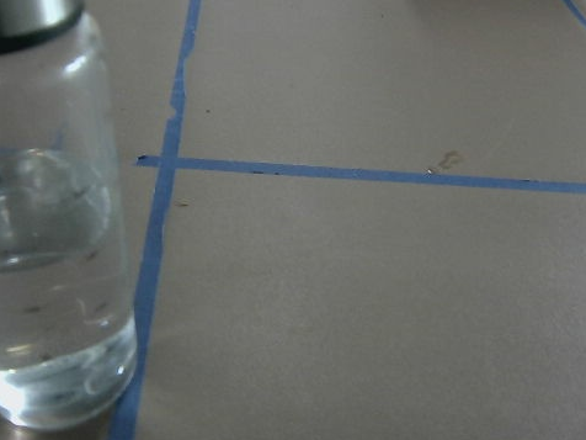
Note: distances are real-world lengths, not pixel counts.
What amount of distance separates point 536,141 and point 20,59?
373mm

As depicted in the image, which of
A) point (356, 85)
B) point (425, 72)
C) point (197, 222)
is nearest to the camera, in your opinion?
point (197, 222)

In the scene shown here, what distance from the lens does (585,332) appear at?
287 mm

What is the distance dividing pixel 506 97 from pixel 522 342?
0.809 ft

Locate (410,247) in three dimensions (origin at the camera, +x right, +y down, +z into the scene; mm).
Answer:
(65, 15, 315)

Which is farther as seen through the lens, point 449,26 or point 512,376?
point 449,26

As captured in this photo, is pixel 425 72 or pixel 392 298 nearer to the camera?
pixel 392 298

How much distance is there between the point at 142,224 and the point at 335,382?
0.130m

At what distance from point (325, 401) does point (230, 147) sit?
0.179 m

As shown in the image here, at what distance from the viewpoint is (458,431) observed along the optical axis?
23.7 centimetres

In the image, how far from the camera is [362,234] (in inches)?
12.50

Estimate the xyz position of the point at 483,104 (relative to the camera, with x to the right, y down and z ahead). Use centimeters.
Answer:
(14.9, -9.0, 44.5)

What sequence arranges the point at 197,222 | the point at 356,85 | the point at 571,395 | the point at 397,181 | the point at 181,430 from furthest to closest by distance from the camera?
the point at 356,85, the point at 397,181, the point at 197,222, the point at 571,395, the point at 181,430

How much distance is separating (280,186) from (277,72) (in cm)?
13.6

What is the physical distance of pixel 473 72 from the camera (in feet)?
1.582

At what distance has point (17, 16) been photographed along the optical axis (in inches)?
5.01

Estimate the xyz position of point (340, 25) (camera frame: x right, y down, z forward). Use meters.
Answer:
(0.043, -0.175, 0.513)

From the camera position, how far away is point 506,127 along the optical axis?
0.424 m

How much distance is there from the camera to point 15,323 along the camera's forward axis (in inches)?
6.97

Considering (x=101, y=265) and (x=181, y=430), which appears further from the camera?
(x=181, y=430)

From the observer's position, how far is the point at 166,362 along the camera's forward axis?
0.787ft

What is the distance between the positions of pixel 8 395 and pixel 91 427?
1.30 inches

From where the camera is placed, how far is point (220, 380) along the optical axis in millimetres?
238
